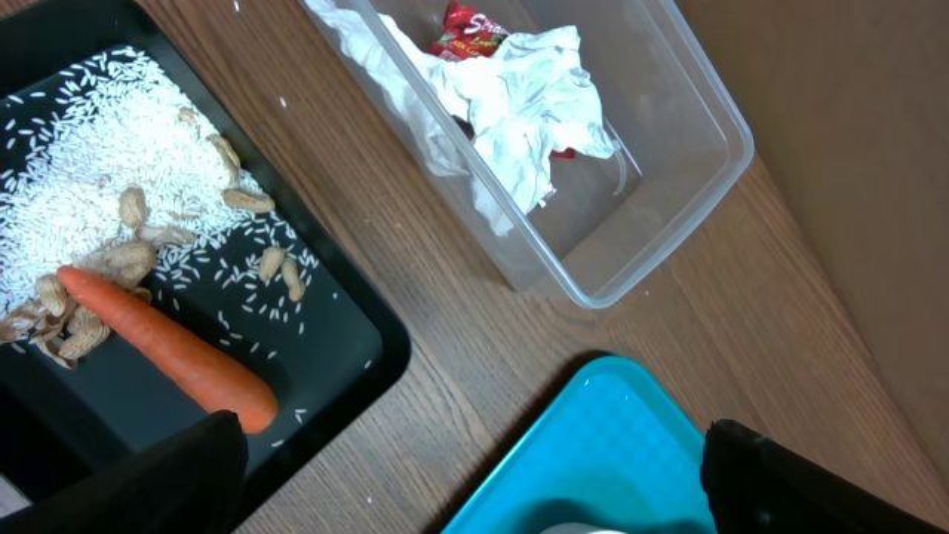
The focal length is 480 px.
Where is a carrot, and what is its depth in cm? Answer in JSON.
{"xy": [209, 376], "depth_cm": 26.3}
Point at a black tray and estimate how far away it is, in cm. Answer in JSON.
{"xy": [86, 416], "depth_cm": 26.4}
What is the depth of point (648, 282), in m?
0.414
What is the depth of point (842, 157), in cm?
41.9
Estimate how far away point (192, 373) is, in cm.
26.1
